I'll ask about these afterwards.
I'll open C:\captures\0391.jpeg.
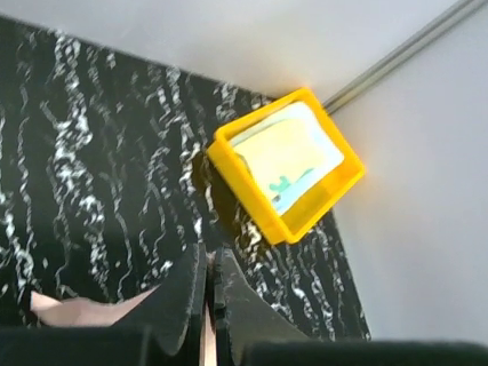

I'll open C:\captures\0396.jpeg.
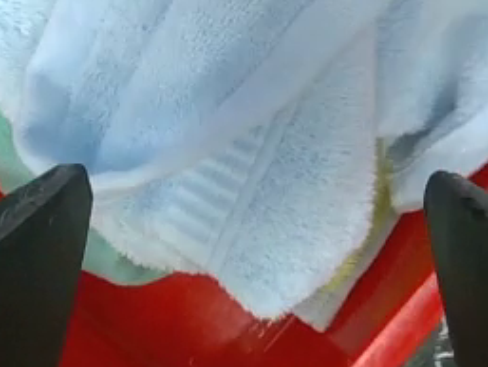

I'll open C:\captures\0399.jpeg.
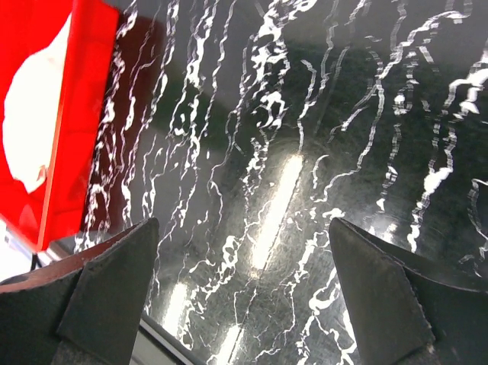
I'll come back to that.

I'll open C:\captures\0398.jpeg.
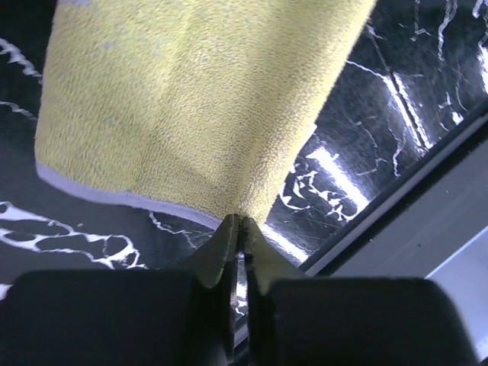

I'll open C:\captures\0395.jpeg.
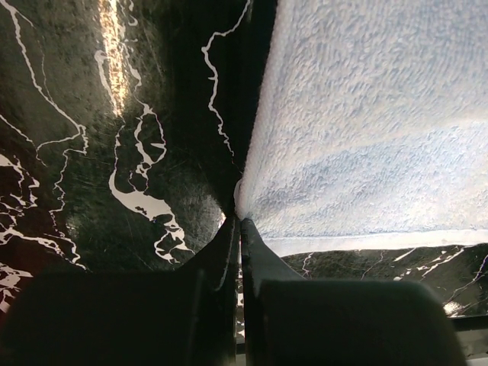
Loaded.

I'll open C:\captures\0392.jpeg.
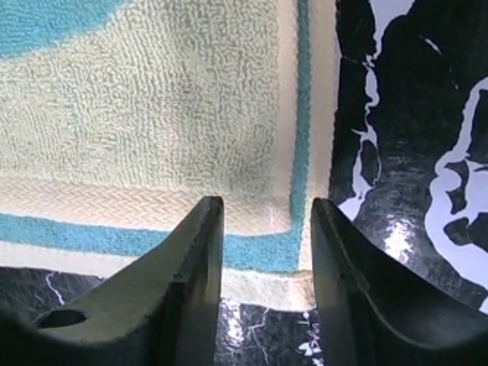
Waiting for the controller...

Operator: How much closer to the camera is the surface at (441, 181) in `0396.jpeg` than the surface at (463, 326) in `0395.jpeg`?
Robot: 203 mm
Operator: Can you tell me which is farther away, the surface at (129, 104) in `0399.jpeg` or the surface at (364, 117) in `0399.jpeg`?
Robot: the surface at (129, 104) in `0399.jpeg`
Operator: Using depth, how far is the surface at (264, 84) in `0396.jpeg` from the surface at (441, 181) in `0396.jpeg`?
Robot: around 70 mm
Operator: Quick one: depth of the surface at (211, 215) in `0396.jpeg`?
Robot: around 221 mm
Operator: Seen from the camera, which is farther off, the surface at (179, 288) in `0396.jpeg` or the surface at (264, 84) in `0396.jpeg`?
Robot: the surface at (179, 288) in `0396.jpeg`
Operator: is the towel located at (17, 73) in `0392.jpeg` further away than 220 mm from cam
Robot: no
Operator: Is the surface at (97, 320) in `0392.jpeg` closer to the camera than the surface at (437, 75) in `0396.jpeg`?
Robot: yes
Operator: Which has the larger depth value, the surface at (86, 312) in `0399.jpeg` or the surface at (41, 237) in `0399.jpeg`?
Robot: the surface at (41, 237) in `0399.jpeg`
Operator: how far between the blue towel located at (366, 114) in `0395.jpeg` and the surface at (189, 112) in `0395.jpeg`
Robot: around 74 mm
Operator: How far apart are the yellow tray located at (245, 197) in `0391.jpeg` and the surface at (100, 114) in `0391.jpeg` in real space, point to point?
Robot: around 292 mm
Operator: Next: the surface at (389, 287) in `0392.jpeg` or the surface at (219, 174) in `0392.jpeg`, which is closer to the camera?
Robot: the surface at (389, 287) in `0392.jpeg`
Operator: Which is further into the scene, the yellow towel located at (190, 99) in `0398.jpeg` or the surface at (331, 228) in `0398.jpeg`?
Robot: the surface at (331, 228) in `0398.jpeg`
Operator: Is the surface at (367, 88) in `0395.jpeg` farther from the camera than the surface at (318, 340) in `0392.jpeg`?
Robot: no
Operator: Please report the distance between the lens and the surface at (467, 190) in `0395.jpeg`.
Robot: around 168 mm
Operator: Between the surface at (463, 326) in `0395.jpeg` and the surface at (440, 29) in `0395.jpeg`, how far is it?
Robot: around 377 mm
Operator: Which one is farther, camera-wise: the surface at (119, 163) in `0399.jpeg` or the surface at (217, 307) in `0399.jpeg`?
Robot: the surface at (119, 163) in `0399.jpeg`
